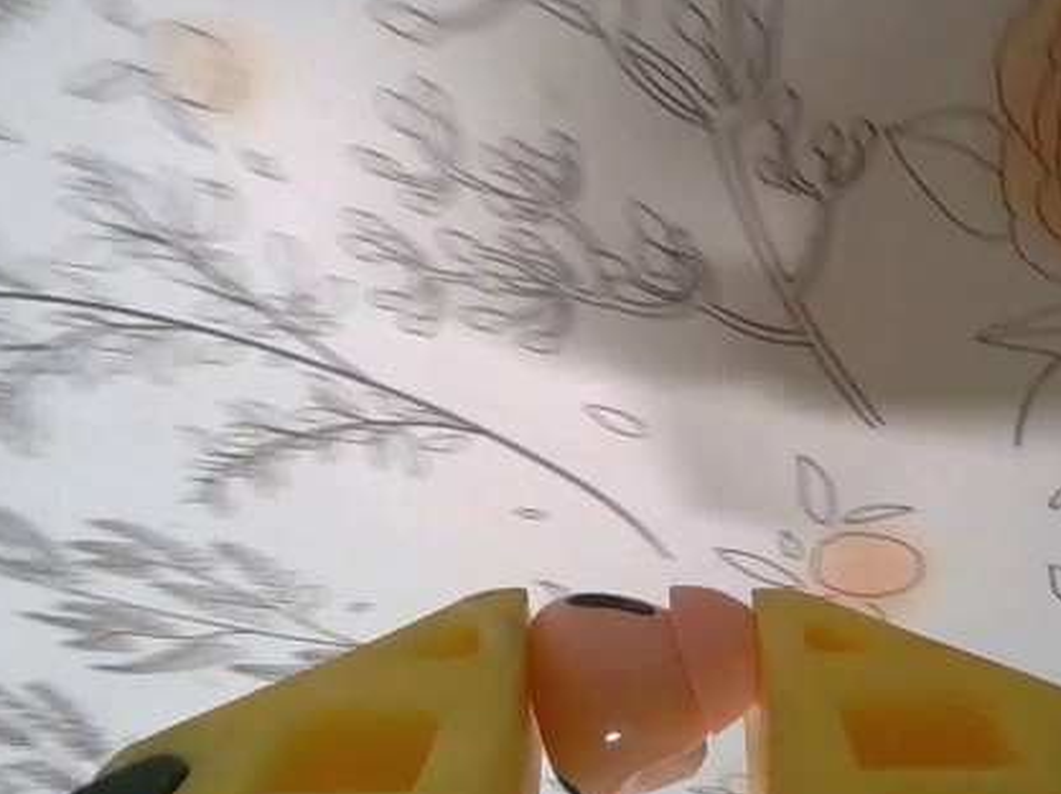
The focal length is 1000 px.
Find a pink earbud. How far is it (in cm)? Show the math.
Pixel: (634, 680)
Edges: (638, 602), (652, 790)
Size in pixels = sqrt((652 - 638)**2 + (790 - 602)**2) = 189 px
Actual size ~ 1.6 cm
Depth = focal length * actual size / size in pixels = 1000 * 1.6 / 189 = 8.5 cm
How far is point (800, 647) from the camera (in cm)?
7.8
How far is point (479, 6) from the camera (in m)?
0.092
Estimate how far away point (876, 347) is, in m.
0.104
